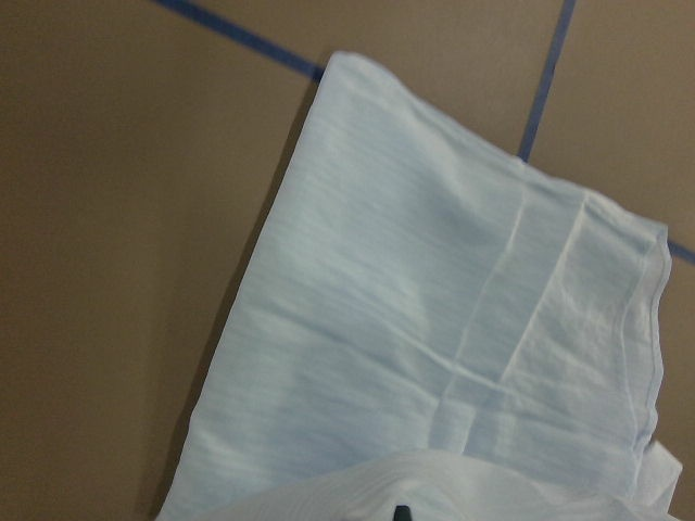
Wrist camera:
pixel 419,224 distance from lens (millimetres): 344
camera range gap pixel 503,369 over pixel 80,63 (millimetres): 78
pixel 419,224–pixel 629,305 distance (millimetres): 188
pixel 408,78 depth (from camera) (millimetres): 340
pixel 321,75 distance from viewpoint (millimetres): 325
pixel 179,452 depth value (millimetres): 305
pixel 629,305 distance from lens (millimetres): 395
